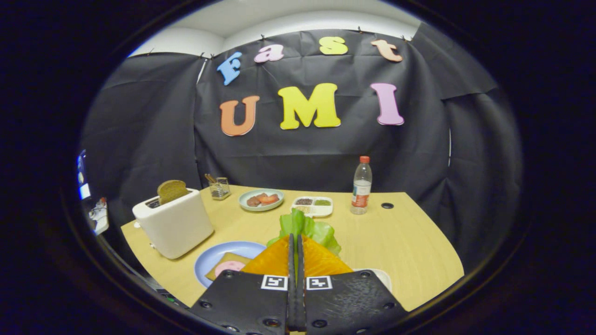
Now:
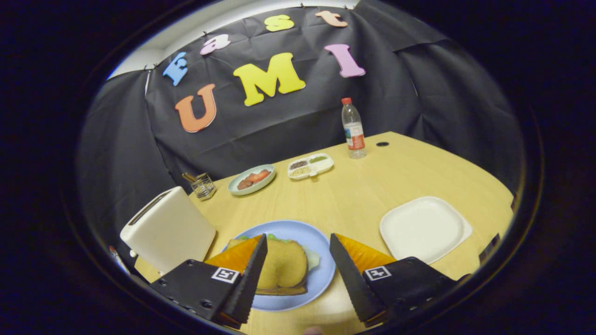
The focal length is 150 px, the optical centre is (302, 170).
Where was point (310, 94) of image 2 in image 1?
[342, 135]
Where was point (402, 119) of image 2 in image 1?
[423, 180]
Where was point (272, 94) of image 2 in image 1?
[307, 124]
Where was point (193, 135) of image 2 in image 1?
[227, 137]
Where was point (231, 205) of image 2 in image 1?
[234, 214]
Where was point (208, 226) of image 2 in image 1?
[208, 225]
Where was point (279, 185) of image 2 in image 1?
[278, 214]
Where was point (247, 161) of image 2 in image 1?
[265, 178]
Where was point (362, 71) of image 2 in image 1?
[400, 121]
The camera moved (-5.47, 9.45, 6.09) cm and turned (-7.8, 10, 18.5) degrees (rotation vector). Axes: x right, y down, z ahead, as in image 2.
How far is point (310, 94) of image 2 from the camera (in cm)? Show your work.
In image 1: (342, 135)
Lens distortion: too large to triangulate
Estimated depth ≈ 71.6 cm
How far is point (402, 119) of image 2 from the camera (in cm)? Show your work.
In image 1: (423, 180)
Lens distortion: too large to triangulate
Estimated depth ≈ 74.5 cm
